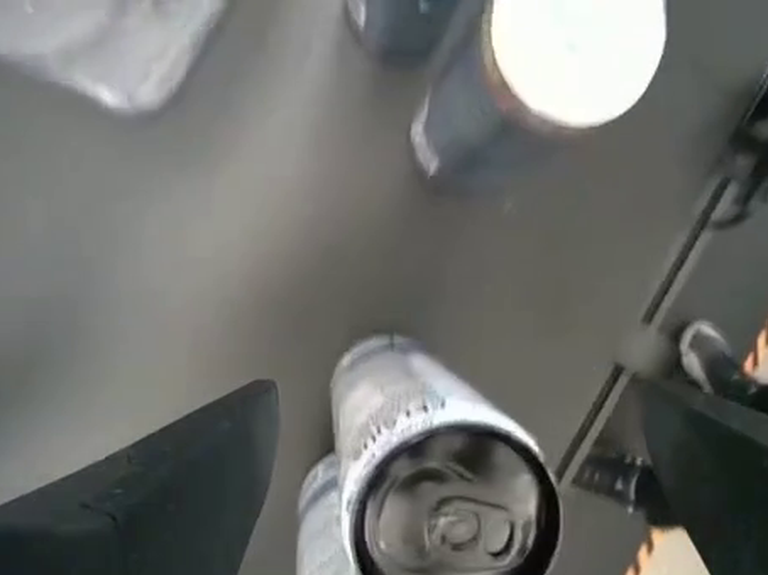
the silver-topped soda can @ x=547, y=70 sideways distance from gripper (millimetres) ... 28 to the right
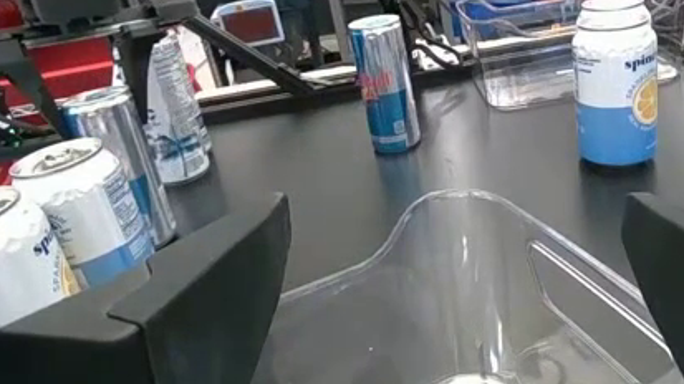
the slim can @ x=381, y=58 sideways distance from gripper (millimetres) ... 35 to the left
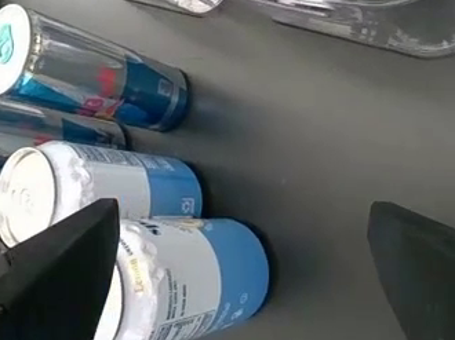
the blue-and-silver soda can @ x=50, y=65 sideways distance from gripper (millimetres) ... 94 to the left
